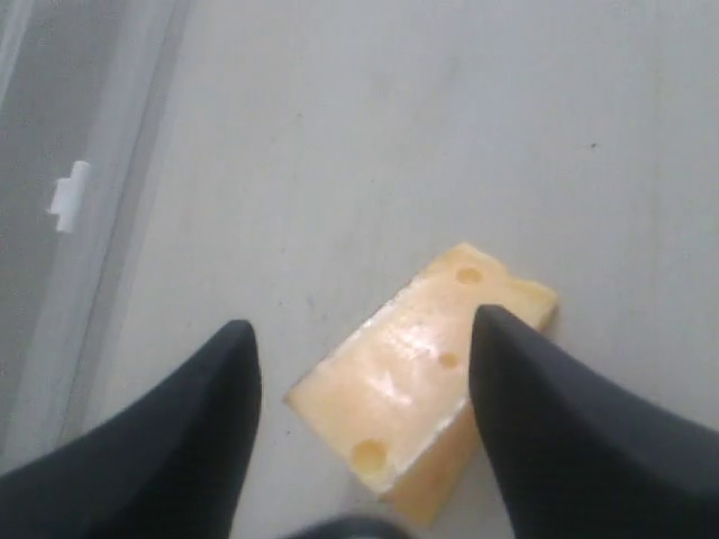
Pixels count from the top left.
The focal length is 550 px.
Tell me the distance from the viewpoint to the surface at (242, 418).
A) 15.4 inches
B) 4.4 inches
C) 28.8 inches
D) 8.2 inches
B)

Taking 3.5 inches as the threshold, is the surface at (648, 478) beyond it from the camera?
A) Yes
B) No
B)

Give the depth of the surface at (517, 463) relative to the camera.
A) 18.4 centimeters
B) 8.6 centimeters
B)

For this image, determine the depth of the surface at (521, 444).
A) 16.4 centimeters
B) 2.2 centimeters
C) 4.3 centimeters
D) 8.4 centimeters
D)

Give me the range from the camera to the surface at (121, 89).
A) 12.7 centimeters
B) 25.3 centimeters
B)

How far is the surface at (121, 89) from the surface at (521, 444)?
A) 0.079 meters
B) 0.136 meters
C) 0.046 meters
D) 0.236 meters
D)

